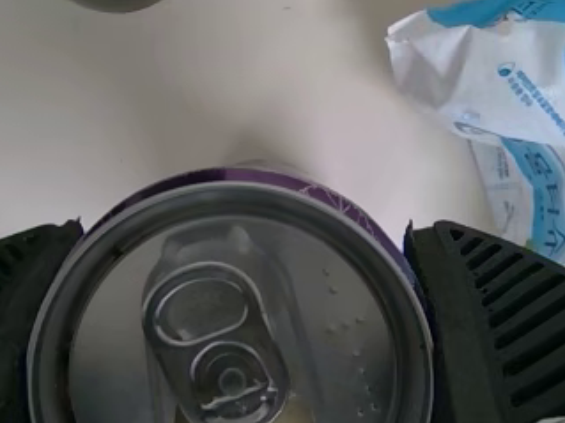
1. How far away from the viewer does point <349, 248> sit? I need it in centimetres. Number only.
9.5
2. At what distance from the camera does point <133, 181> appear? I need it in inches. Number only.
9.9
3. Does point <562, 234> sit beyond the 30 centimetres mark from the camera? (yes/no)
No.
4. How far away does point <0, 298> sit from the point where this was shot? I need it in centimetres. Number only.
9.8
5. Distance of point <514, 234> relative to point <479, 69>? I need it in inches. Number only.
2.6
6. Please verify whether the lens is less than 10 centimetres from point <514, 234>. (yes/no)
No.
